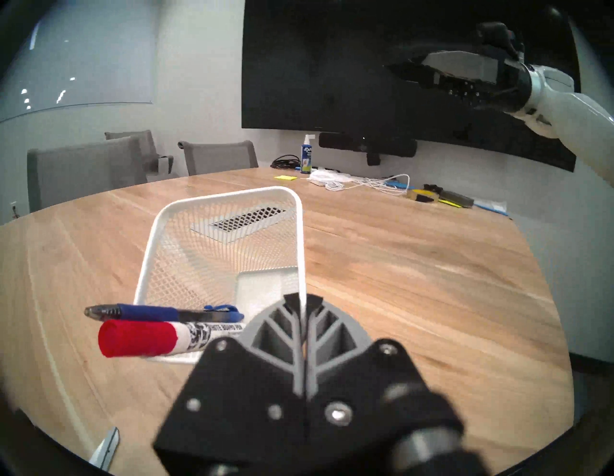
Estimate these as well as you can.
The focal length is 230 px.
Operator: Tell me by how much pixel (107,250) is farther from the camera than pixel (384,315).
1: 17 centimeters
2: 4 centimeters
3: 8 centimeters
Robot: 3
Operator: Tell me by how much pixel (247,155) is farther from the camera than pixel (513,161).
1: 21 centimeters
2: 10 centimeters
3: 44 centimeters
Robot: 3
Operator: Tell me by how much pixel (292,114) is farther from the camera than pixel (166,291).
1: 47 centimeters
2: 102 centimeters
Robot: 2
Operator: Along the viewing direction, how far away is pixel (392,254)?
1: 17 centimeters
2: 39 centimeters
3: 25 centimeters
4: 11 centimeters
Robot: 2
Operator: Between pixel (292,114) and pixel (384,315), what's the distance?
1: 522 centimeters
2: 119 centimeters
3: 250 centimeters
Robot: 2
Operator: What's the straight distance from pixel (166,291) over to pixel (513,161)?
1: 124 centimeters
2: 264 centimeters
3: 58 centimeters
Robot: 1
